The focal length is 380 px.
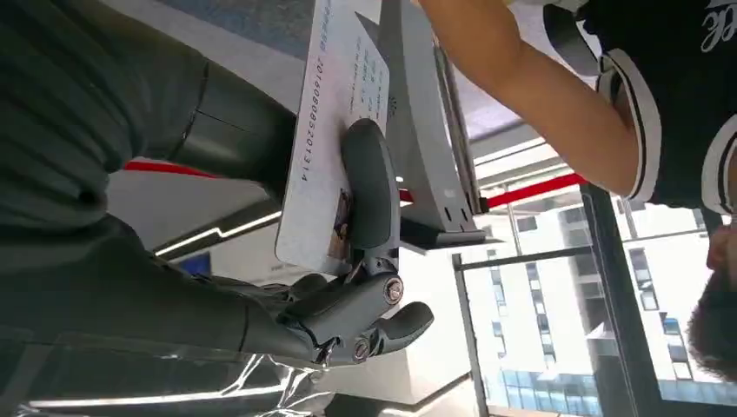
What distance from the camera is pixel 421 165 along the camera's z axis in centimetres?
123.9

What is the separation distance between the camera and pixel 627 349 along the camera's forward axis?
270.2 cm

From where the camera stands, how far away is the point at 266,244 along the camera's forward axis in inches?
180.01

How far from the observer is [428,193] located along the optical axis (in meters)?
1.22

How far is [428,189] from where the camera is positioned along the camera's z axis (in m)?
1.22

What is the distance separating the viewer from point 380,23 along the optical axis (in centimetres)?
138.6

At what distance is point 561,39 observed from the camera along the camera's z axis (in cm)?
77.7

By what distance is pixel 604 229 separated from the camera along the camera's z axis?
284.8 cm
